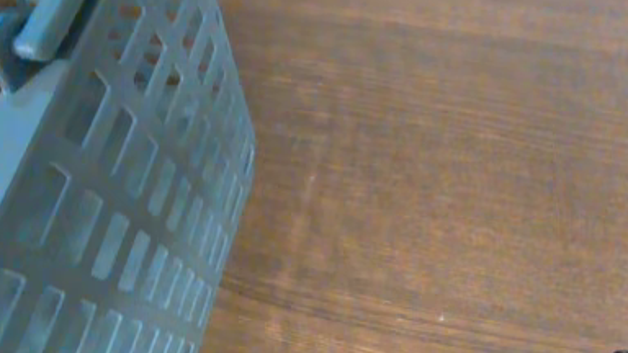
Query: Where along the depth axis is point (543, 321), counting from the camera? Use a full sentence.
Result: Point (543, 321) appears at a camera distance of 0.351 m.
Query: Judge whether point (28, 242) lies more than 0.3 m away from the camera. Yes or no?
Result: no
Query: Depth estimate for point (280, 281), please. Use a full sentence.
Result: From the lens, point (280, 281) is about 0.398 m away.
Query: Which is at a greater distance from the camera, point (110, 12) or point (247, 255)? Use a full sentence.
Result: Of point (110, 12) and point (247, 255), the one farther from the camera is point (247, 255).
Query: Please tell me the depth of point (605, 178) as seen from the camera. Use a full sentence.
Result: Point (605, 178) is at a depth of 0.386 m.
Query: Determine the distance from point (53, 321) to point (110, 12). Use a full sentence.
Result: The segment joining point (53, 321) and point (110, 12) has a length of 0.109 m.
